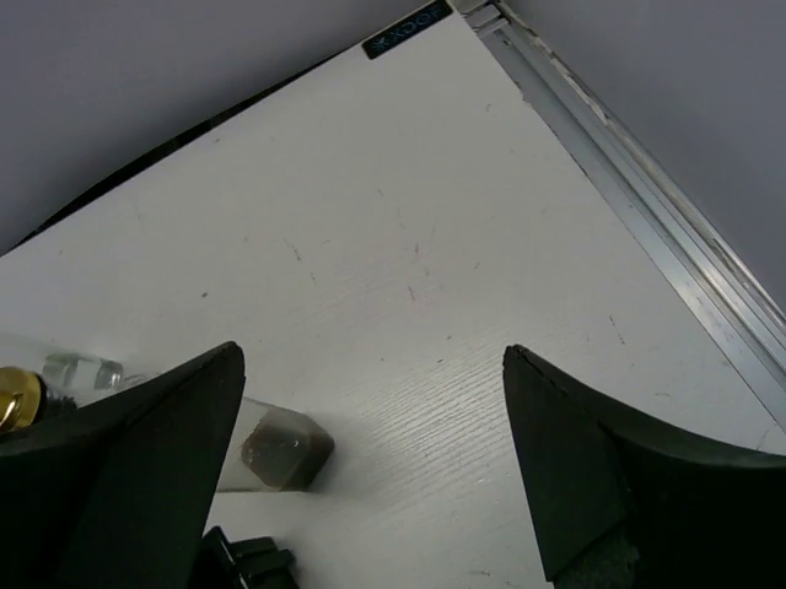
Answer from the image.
Distance the end effector must still advance to come level with the metal rail @ (639, 209)?
241 mm.
Measure the sideways offset of the metal rail @ (639, 209) from the jaws.
Right 216 mm.
